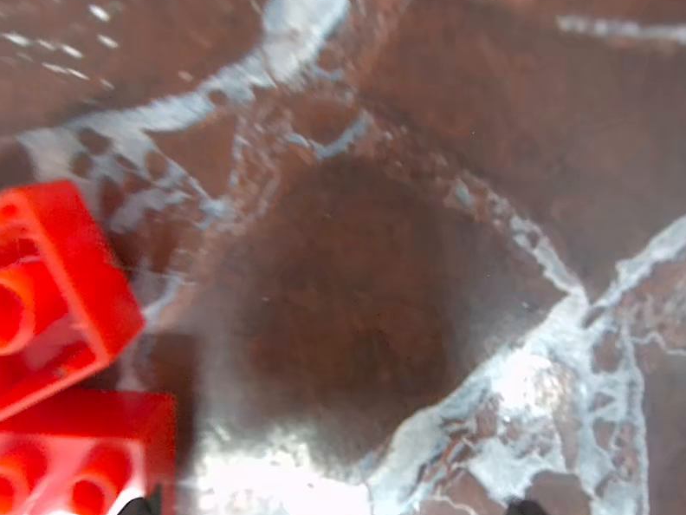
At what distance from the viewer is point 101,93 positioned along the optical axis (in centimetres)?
11.4

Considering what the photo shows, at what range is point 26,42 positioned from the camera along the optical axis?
0.112 meters

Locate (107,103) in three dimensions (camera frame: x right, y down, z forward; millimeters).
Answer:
(-48, -29, 114)

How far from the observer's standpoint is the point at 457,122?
0.372ft

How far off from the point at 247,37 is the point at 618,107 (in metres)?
0.073

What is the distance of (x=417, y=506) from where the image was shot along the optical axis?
13.0cm

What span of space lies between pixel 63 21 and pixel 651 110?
11.6 cm

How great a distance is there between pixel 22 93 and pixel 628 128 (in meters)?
0.120

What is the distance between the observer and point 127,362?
0.411 feet

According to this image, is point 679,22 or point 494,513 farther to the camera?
point 494,513

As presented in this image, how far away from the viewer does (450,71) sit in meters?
0.112

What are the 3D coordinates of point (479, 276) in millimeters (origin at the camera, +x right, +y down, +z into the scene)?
(27, 3, 120)

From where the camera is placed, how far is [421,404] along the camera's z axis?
126mm

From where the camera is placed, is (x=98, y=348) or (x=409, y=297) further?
(x=409, y=297)

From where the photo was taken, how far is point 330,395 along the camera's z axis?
0.126 meters

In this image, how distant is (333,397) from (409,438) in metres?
0.018

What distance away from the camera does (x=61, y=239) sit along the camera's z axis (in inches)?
3.93

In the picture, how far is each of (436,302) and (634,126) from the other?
0.163 ft

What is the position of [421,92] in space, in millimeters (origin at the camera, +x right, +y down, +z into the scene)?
(15, -30, 112)
